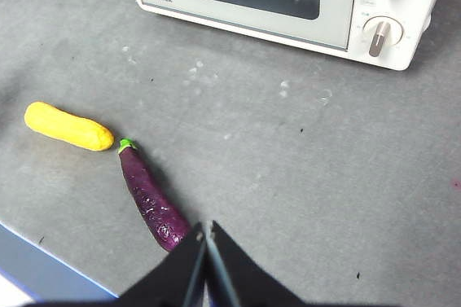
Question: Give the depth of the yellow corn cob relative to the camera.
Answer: 18.0 inches

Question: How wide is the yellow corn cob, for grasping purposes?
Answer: 1.4 inches

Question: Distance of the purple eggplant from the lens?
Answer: 15.2 inches

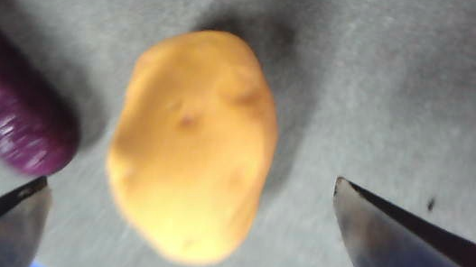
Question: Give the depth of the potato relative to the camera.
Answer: 5.5 inches

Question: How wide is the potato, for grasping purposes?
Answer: 2.3 inches

